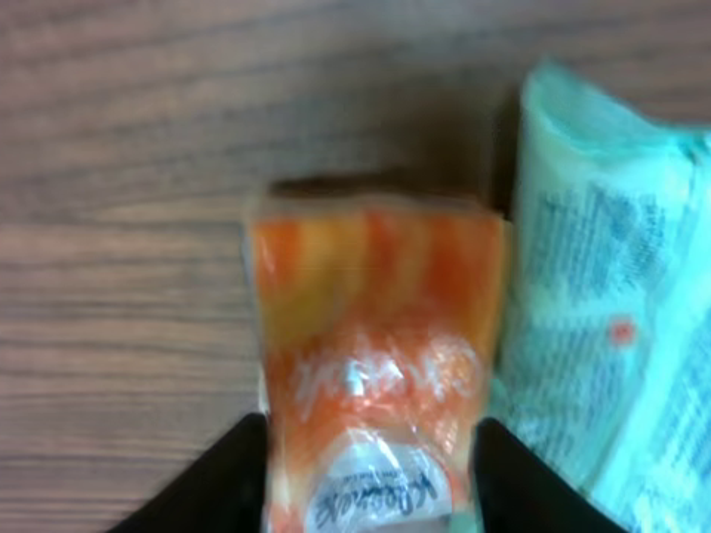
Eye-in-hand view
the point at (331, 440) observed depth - 3.9 in.
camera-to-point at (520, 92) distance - 4.1 in.
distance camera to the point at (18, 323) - 5.3 in.
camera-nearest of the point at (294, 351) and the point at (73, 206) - The point at (294, 351).
